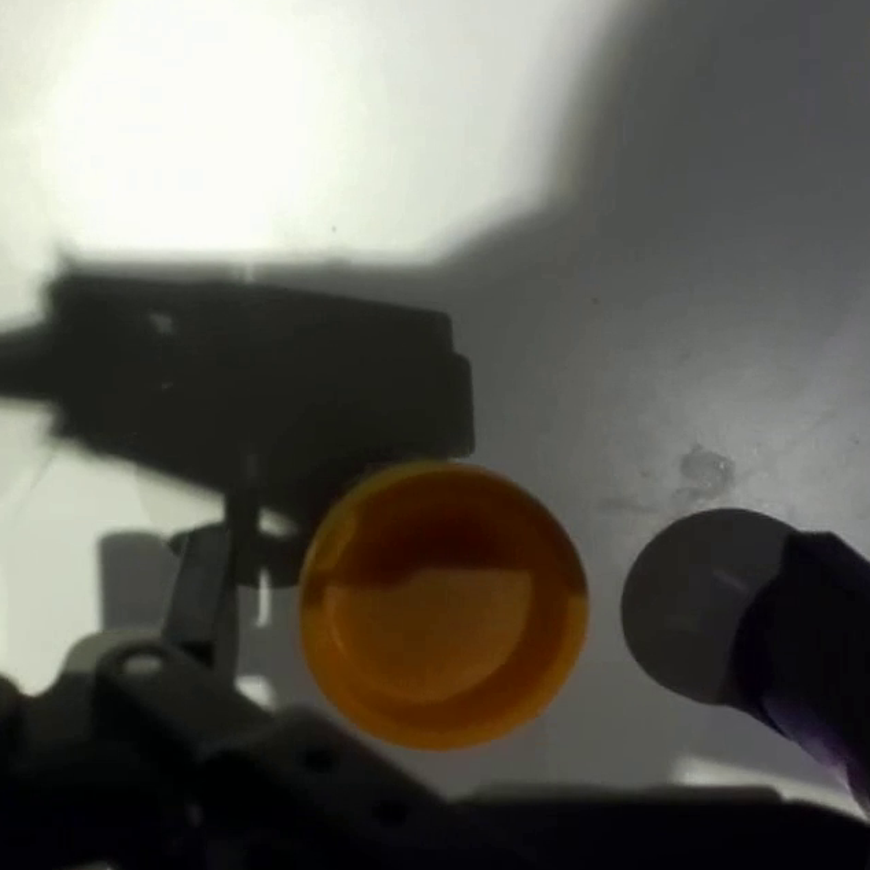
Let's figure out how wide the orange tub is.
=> 52 mm
